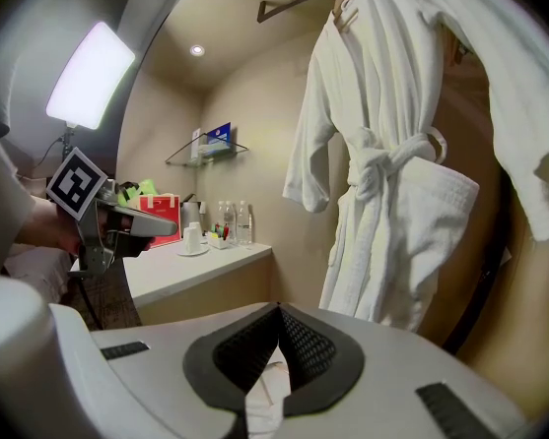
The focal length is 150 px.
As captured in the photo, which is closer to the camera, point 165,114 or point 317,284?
point 317,284

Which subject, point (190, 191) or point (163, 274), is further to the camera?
point (190, 191)

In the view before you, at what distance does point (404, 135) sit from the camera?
144 millimetres

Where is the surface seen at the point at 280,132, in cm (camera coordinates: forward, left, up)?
(63.2, -2.5, 40.1)

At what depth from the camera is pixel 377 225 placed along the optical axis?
181 millimetres

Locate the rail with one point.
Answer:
(294, 6)

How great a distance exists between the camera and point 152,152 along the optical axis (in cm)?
79.7

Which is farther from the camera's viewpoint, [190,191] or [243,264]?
[190,191]

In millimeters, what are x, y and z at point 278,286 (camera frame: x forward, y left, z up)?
(705, -19, -339)

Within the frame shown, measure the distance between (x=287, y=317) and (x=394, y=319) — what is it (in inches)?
8.00

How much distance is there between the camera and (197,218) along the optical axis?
0.914m

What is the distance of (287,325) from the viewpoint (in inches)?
3.43

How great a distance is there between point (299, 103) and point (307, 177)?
436 millimetres

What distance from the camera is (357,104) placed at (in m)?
0.216

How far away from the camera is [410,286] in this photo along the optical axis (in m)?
0.141

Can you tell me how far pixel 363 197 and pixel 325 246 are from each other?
391 millimetres

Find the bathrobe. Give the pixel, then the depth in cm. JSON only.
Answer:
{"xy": [397, 167], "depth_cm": 15.4}

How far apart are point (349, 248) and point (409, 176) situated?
0.490 feet

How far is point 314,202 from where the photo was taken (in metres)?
0.403
